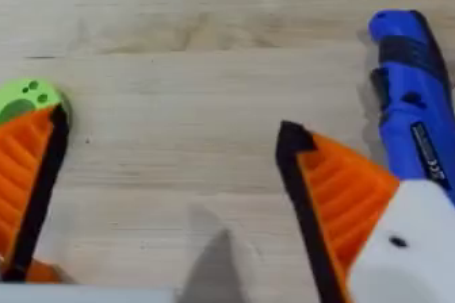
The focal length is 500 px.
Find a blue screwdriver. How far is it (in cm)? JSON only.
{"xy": [419, 112], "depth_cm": 35.0}
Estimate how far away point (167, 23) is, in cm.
49.1
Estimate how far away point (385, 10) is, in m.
0.442
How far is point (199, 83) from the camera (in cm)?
44.9
